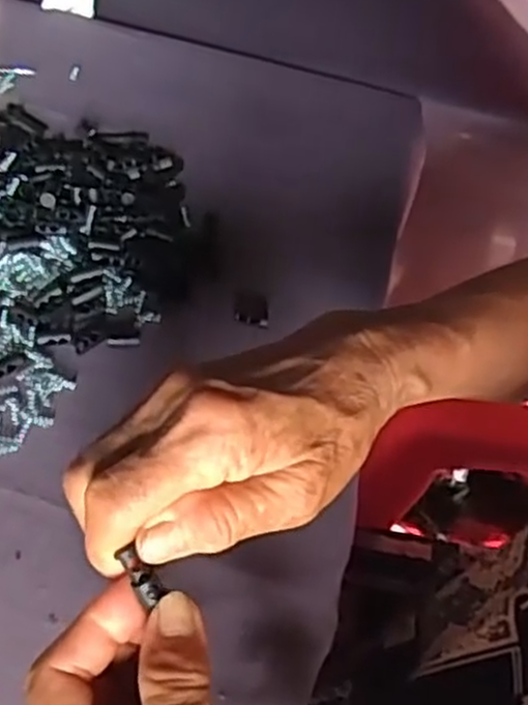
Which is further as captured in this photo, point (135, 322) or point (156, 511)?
point (135, 322)

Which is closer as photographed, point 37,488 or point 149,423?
point 149,423

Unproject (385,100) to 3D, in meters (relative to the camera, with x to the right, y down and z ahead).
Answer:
(0.087, -0.184, 0.591)

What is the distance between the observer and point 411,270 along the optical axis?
71.3cm

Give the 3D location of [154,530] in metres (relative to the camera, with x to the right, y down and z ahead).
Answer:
(-0.035, 0.056, 0.249)

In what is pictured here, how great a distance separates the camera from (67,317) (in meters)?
0.422

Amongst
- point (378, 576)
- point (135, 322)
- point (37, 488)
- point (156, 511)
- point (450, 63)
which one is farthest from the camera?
point (450, 63)

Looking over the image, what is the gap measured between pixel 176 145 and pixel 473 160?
0.806 ft

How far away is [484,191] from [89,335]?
0.374 metres

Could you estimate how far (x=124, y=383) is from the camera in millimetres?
411

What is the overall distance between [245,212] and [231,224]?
0.053 feet

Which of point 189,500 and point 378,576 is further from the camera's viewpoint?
point 378,576

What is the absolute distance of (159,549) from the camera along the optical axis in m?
0.250

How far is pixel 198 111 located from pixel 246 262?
13.5 cm

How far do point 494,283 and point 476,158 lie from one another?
30.2 centimetres

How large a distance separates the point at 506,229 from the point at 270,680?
46.1 centimetres

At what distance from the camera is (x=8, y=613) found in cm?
33.3

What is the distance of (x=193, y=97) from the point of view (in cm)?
54.5

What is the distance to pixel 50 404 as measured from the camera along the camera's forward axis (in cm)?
39.3

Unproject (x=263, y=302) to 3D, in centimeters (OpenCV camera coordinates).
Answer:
(-0.2, -2.8, 44.9)

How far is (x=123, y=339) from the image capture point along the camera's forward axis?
42.0cm

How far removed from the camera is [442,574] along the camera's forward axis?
0.490 metres

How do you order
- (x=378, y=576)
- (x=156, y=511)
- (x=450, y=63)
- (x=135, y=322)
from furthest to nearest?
1. (x=450, y=63)
2. (x=378, y=576)
3. (x=135, y=322)
4. (x=156, y=511)
